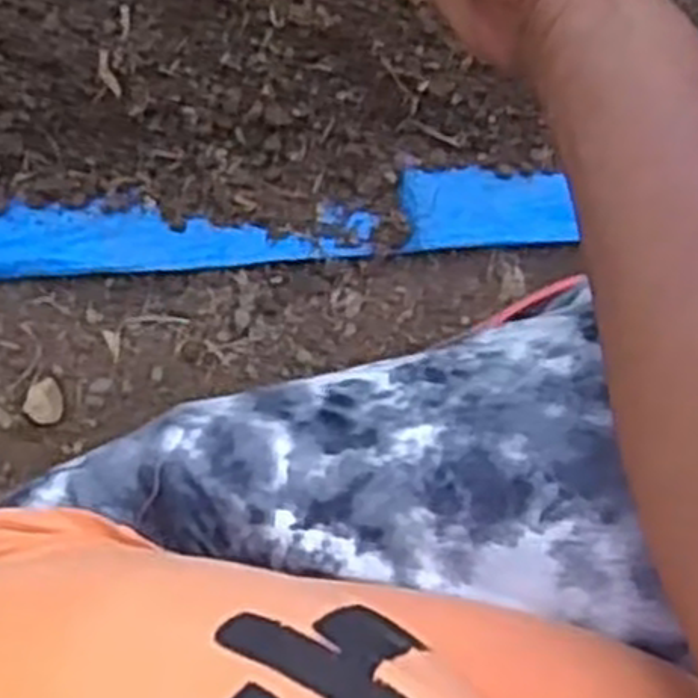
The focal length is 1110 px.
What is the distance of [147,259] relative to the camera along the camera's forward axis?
2.381 feet

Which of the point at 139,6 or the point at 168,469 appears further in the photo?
the point at 139,6

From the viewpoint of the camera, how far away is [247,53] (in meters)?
0.666

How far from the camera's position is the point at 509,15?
12.97 inches

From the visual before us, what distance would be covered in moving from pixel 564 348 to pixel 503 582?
0.078m

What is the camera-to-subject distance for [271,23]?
65.3 cm

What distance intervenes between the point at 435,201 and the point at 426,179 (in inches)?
0.63

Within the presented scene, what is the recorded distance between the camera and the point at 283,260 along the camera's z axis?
72.6cm

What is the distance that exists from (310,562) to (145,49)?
399mm

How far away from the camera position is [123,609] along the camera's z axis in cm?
20.7

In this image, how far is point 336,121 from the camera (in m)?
0.707

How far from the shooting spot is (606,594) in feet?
1.084

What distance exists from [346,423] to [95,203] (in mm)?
395

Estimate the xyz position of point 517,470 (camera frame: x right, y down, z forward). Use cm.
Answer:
(5.2, 3.7, 33.9)

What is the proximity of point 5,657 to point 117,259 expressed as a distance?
0.552 metres

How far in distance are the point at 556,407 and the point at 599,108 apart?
0.096 meters

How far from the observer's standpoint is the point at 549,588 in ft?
1.096

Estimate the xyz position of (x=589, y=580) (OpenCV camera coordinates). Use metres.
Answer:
(0.072, 0.069, 0.331)

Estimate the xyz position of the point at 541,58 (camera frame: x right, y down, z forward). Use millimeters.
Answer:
(58, -88, 324)
